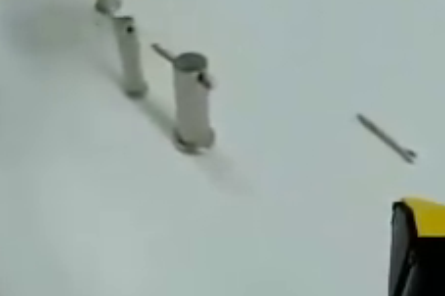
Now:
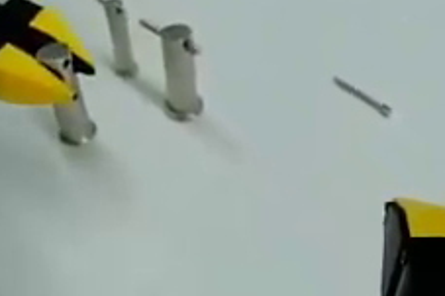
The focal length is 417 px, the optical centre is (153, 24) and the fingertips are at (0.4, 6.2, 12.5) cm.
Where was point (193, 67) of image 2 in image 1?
[206, 100]
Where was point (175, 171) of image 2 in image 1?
[180, 210]
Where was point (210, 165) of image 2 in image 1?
[220, 202]
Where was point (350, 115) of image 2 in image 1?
[371, 156]
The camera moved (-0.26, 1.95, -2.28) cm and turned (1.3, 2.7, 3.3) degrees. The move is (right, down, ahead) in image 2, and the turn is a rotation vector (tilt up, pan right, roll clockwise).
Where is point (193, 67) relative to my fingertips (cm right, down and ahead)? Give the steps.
Match in image 1: (206, 100)
Lens distortion: small
With the camera's turn undone = (206, 100) rotated by (-1.3, -2.7, -3.3) degrees = (191, 107)
Parallax in y = 107 - 67 = 40 px
Pixels from centre = 107 - 24 = 83 px
Depth = (focal length * move down - pixels from centre * move ahead) / parallax = (417 * 1.95 - 83 * (-2.28)) / 40 = (813.15 - (-189.24)) / 40 = 1002.39 / 40 = 25.1 cm
Right of the camera = (x - centre x) * depth / focal length = (193 - 153) * 25.1 / 417 = 2.4 cm
Down from the camera = (y - centre y) * depth / focal length = (67 - 24) * 25.1 / 417 = 2.6 cm
Offset = (right, down, depth) - fingertips = (2.4, 2.6, 25.1) - (0.4, 6.2, 12.5) = (2.0, -3.6, 12.6) cm
Between the fingers? no
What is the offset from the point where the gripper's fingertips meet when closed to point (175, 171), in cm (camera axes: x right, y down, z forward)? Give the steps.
Match in image 1: (180, 210)
Lens distortion: too large to triangulate
Estimated depth ~ 24.0 cm
Right of the camera ~ 1.3 cm
Down from the camera ~ 8.8 cm
Offset = (right, down, depth) - fingertips = (1.3, 8.8, 24.0) - (0.4, 6.2, 12.5) = (0.9, 2.6, 11.5) cm
Between the fingers? no
